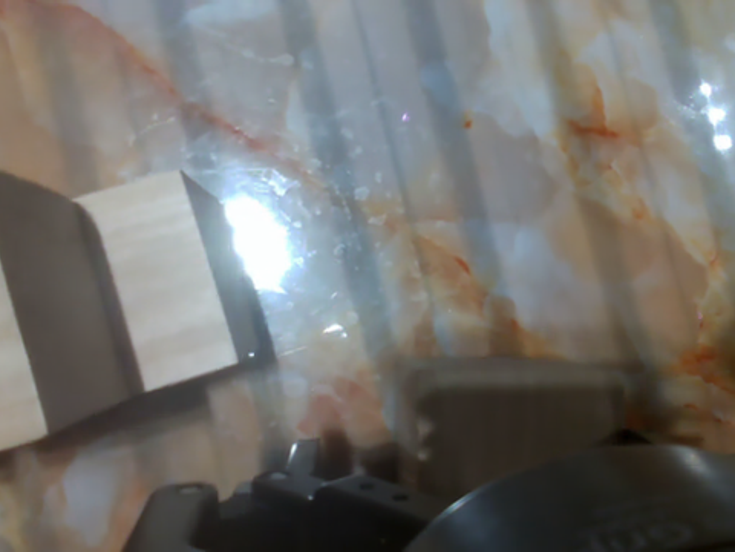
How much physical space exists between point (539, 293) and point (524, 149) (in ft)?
0.176

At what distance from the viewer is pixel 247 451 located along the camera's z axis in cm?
25.0

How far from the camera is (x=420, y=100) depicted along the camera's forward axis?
25.9 cm

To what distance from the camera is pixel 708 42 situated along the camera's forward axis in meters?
0.264

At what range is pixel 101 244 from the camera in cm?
19.3

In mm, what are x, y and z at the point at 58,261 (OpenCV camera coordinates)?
(-75, -4, 166)

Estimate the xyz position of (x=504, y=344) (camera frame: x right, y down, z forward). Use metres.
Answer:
(0.050, 0.025, 0.256)

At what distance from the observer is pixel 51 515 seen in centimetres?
24.6

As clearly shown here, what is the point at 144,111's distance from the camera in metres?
0.254

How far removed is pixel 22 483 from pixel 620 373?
221 millimetres

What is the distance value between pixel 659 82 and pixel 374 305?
13.5cm

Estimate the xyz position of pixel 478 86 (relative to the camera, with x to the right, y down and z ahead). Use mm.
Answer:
(41, -70, 260)

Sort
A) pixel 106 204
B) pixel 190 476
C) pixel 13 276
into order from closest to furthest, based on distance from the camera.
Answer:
1. pixel 13 276
2. pixel 106 204
3. pixel 190 476

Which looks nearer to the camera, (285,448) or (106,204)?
(106,204)

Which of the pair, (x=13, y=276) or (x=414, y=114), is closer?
(x=13, y=276)

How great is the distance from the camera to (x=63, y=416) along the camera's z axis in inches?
5.70

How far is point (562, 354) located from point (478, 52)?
116 mm

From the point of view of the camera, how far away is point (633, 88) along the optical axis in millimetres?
262

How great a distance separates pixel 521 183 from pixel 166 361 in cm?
14.4

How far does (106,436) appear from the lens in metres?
0.248

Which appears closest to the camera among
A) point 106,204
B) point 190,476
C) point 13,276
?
point 13,276

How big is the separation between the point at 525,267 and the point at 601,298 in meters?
0.030
